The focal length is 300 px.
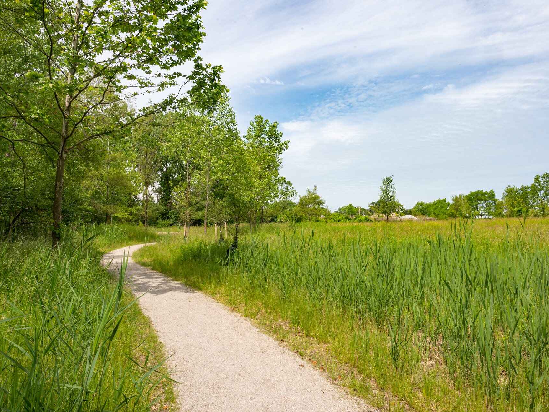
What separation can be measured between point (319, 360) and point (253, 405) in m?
1.16

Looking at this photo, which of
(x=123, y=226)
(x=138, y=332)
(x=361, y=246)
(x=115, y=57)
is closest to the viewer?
(x=138, y=332)

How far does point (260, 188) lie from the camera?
68.0 feet

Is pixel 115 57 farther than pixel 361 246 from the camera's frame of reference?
Yes

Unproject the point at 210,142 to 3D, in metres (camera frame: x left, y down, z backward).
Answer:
(3.35, -3.34, -16.08)

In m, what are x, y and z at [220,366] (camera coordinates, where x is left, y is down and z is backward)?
(0.63, 1.90, -3.60)

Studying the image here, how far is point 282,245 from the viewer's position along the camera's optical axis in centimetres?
728

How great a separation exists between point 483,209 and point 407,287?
175 ft

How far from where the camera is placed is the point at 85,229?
24.3 ft

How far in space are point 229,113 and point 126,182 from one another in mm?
12319

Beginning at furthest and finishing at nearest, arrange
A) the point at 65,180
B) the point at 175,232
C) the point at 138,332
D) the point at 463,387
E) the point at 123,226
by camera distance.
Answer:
1. the point at 175,232
2. the point at 123,226
3. the point at 65,180
4. the point at 138,332
5. the point at 463,387

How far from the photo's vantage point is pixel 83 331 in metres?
2.73

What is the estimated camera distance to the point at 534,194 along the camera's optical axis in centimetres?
3358

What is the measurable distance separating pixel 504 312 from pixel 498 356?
801mm

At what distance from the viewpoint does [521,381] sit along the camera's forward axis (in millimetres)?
2606

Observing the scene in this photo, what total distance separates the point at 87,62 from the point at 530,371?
28.9ft

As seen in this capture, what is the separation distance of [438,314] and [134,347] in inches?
143

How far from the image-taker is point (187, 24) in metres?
7.20

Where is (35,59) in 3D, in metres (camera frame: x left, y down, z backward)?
(7.76, -4.77, -10.14)

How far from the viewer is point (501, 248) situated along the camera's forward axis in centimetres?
686

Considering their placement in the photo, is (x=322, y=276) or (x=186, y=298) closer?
(x=322, y=276)

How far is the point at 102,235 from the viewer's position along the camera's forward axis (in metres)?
16.3

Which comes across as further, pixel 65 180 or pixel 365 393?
pixel 65 180
